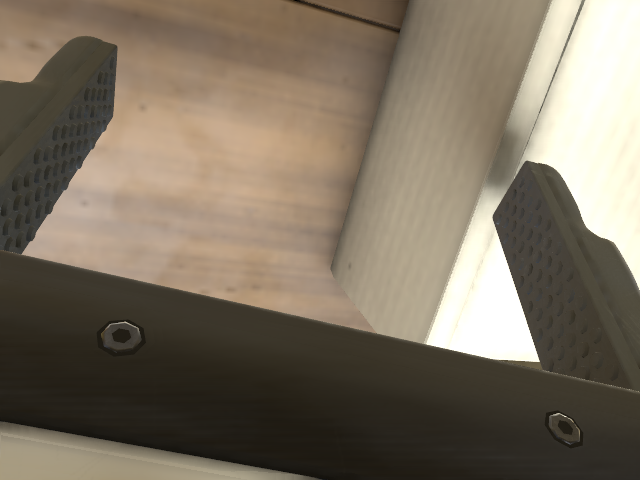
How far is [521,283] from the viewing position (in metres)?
0.138

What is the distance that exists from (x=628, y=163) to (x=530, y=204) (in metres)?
0.068

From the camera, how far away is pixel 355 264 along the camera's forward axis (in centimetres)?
24.1

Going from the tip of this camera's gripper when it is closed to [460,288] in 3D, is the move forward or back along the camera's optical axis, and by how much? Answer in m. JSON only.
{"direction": "forward", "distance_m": 0.032}

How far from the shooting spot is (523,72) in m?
0.162

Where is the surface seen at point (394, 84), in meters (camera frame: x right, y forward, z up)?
(0.030, 0.230, 0.062)

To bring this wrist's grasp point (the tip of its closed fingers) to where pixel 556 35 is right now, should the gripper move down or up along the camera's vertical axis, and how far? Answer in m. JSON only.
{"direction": "up", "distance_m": 0.030}

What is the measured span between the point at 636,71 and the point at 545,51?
0.037 meters

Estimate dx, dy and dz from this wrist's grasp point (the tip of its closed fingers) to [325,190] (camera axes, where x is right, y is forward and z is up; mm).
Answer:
(2, 100, -5)

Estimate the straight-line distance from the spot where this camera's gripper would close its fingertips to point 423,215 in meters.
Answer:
0.062

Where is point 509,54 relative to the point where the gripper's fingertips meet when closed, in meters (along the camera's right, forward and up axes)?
(0.054, 0.017, 0.027)

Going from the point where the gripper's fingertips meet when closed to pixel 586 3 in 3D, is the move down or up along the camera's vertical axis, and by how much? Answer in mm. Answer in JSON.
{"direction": "up", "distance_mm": 39}

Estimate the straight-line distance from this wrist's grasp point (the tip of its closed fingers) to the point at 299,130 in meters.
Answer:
0.088

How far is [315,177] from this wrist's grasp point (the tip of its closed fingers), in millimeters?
96

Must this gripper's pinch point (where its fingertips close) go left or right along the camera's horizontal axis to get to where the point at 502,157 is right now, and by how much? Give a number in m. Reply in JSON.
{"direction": "right", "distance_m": 0.053}

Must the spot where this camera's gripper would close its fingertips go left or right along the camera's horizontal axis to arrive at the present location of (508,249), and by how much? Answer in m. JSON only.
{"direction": "right", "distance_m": 0.048}

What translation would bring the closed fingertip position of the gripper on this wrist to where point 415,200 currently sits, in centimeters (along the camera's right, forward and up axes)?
(3.3, 5.4, -1.3)

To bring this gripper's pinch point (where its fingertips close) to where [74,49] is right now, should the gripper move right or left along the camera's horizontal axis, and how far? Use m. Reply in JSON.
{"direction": "left", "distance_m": 0.055}

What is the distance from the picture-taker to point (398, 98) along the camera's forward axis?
0.740ft

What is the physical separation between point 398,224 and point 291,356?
0.154 meters
